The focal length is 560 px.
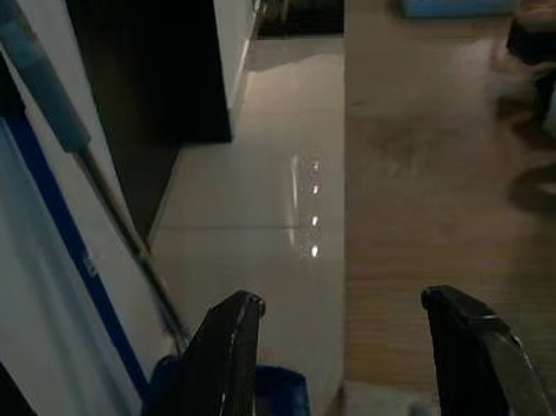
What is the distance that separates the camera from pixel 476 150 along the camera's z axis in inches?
10.84

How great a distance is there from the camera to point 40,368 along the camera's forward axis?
60.1cm

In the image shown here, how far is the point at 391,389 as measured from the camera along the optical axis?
6.62 inches

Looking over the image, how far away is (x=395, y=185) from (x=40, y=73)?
1.323ft

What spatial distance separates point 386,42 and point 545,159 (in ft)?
0.559

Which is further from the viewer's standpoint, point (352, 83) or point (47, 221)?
point (47, 221)

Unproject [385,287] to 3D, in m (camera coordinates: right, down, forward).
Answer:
(0.039, 0.029, 0.204)

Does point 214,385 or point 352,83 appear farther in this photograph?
point 352,83

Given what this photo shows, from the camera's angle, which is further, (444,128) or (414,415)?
(444,128)

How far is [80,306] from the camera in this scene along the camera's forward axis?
2.323 ft

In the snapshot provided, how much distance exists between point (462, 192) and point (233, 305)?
17.8cm

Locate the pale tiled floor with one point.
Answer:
[257, 223]

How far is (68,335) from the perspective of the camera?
26.47 inches

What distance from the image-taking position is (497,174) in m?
0.258

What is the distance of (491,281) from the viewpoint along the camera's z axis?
0.201 meters

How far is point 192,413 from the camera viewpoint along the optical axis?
0.237 feet

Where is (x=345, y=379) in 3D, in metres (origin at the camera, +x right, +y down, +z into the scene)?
(0.021, 0.054, 0.174)

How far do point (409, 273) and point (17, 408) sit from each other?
0.485 m
